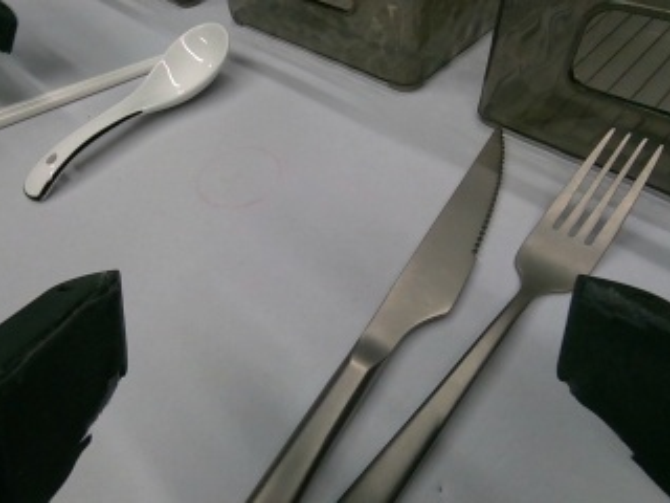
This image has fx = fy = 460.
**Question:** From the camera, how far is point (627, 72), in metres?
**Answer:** 0.225 metres.

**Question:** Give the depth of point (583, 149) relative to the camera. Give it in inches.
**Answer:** 7.5 inches.

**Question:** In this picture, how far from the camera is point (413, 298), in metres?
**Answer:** 0.159 metres.

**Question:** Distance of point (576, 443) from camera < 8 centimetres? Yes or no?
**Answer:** No.

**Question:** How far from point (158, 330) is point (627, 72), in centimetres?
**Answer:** 23.9 centimetres.

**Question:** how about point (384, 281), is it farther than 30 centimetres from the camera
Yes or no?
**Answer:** No.

